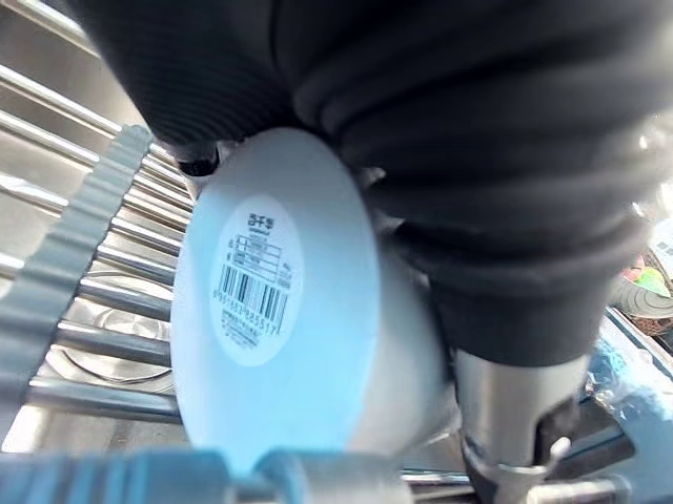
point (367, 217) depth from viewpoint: 0.067 meters.
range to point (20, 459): 0.048 meters.
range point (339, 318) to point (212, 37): 0.062 meters.
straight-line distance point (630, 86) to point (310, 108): 0.051 meters.
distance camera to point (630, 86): 0.044 meters.
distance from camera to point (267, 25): 0.057 meters.
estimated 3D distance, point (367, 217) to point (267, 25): 0.039 meters.
